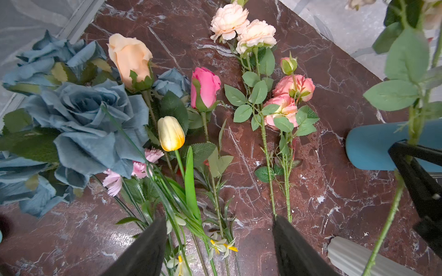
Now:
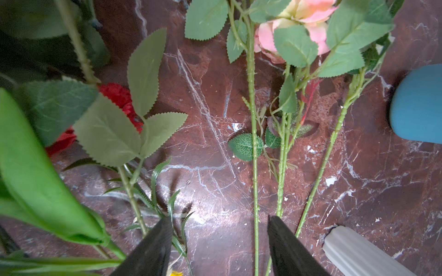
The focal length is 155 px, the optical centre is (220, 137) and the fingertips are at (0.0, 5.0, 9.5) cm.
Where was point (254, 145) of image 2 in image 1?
[269, 173]
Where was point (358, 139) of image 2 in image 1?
[332, 170]
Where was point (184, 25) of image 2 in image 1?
[232, 116]
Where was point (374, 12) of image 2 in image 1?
[310, 114]
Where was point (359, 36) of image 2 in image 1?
[309, 120]
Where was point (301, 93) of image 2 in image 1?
[290, 144]
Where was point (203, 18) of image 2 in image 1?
[241, 114]
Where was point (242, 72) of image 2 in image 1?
[259, 135]
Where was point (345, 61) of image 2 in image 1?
[307, 129]
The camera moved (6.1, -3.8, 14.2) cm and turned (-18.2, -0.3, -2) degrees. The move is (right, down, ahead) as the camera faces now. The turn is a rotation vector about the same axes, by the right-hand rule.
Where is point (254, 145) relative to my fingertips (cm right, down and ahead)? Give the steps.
Same point in image 1: (269, 173)
Lens distortion: small, but non-square pixels can throw off triangulation
Estimated depth ≈ 17.2 cm
Right of the camera = (x - centre x) * depth / focal length = (254 - 220) * 17.2 / 155 = 3.8 cm
Down from the camera = (y - centre y) * depth / focal length = (145 - 137) * 17.2 / 155 = 0.9 cm
From the fingertips = (right, down, depth) - fingertips = (3.8, 0.9, 17.2) - (0.0, 5.0, 9.5) = (3.8, -4.1, 7.7) cm
Is that point where the fingertips would close? no
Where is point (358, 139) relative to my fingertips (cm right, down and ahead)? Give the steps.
Same point in image 1: (332, 170)
Lens distortion: small
With the camera's turn undone = (332, 170) rotated by (18.2, 0.3, 2) degrees = (331, 124)
Shift in x = 331 - 358 = -27 px
Pixels from centre = 331 - 220 = 111 px
Depth = (focal length * move right - pixels from centre * move ahead) / shift = (155 * 6.1 - 111 * 14.2) / (-27) = (945.5 - 1576.2) / (-27) = -630.7 / (-27) = 23.4 cm
Right of the camera ≈ 21.0 cm
Down from the camera ≈ 0.3 cm
From the fingertips = (right, down, depth) - fingertips = (21.0, 0.3, 23.4) - (0.0, 5.0, 9.5) = (21.0, -4.7, 13.9) cm
Is that point where the fingertips would close? no
